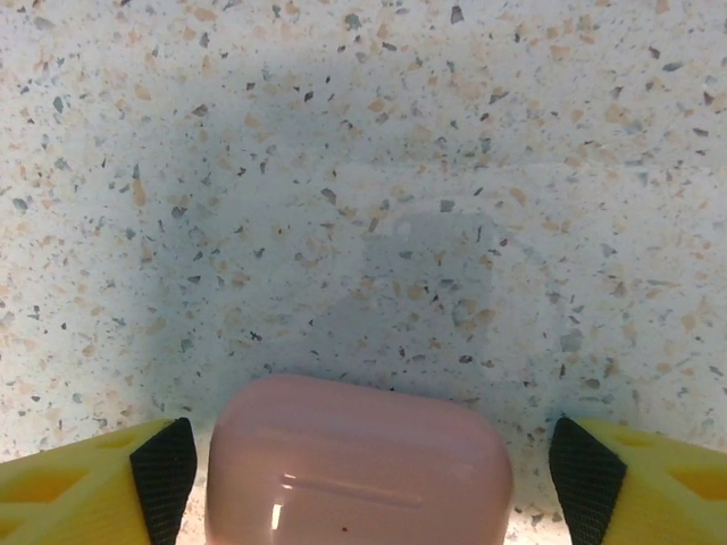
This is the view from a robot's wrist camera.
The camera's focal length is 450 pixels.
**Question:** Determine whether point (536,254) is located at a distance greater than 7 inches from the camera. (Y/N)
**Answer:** N

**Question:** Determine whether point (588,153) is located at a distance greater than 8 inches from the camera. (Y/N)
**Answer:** N

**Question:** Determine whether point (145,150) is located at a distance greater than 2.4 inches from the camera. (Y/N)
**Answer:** Y

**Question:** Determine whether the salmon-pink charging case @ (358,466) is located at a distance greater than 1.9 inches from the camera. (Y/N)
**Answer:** Y

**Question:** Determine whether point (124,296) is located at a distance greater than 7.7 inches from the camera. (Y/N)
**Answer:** N

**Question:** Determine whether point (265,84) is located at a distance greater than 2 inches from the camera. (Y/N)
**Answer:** Y

